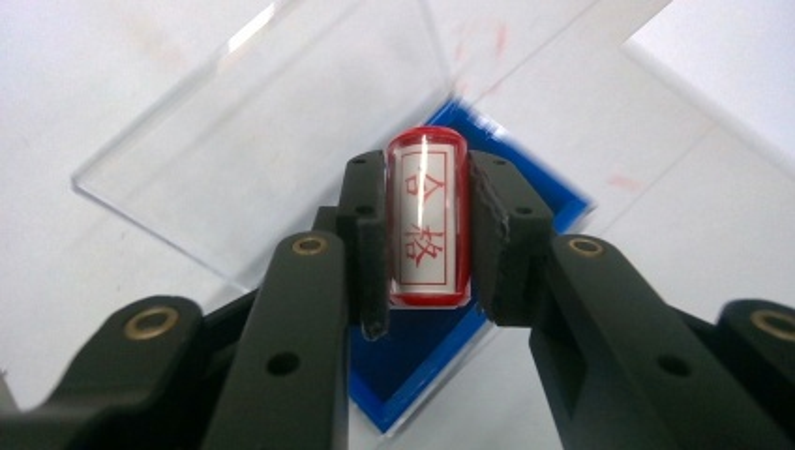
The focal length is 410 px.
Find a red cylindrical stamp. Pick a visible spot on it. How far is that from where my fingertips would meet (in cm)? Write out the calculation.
Where the fingertips would meet: at (415, 207), depth ≈ 10.8 cm
Red cylindrical stamp: at (426, 152), depth ≈ 10.7 cm
Forward = object depth − fingertip depth = 10.7 − 10.8 = -0.1 cm
Right of the fingertips ≈ 0.3 cm
Down from the fingertips ≈ -1.4 cm
Straight-line distance = √(forward² + right² + down²) = √((-0.1)² + 0.3² + (-1.4)²) = 1.4 cm
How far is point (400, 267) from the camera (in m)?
0.104
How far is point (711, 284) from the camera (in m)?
0.183
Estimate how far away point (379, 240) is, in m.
0.085
